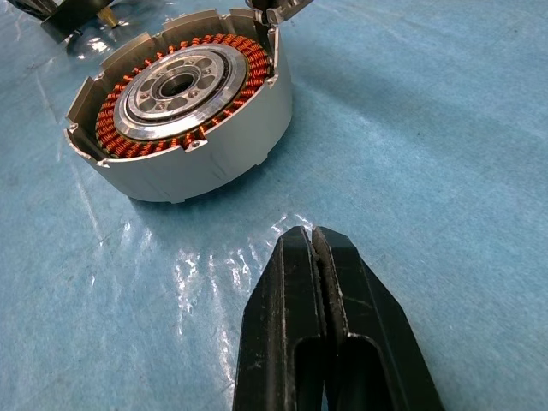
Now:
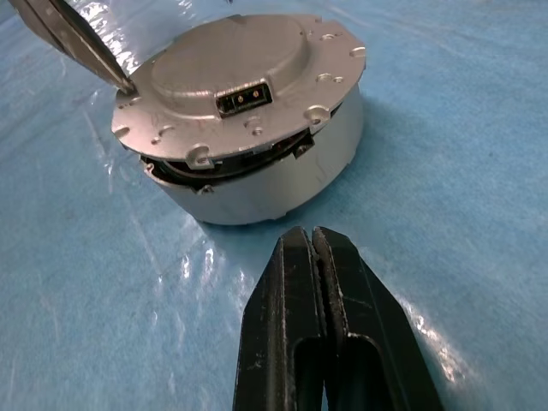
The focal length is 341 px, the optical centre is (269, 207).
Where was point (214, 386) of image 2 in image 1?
[144, 343]
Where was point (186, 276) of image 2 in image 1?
[126, 241]
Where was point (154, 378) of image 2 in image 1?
[87, 336]
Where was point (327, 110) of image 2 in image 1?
moved
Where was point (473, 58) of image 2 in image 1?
[416, 44]
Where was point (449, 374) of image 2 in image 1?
hidden
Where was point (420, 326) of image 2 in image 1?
hidden
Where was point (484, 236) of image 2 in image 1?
[404, 207]
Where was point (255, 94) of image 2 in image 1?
moved
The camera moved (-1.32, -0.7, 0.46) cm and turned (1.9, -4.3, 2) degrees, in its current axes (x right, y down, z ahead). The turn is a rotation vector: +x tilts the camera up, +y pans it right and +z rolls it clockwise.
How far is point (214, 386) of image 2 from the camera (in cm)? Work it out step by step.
In image 1: (144, 343)
Lens distortion: small
Corrected for the turn = (144, 343) rotated by (-1.9, 4.3, -2) degrees = (176, 357)
Parallax in x = 176 − 214 = -38 px
Pixels from centre = 176 − 269 = -93 px
Depth = (focal length × move right − pixels from centre × move ahead) / parallax = (341 × (-1.32) − (-93) × 0.46) / (-38) = (-450.12 − (-42.78)) / (-38) = -407.34 / (-38) = 10.7 cm
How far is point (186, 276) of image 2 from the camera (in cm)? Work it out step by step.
In image 1: (126, 241)
Lens distortion: small
Corrected for the turn = (126, 241) rotated by (-1.9, 4.3, -2) degrees = (156, 256)
Parallax in x = 156 − 186 = -30 px
Pixels from centre = 156 − 269 = -113 px
Depth = (focal length × move right − pixels from centre × move ahead) / parallax = (341 × (-1.32) − (-113) × 0.46) / (-30) = (-450.12 − (-51.98)) / (-30) = -398.14 / (-30) = 13.3 cm
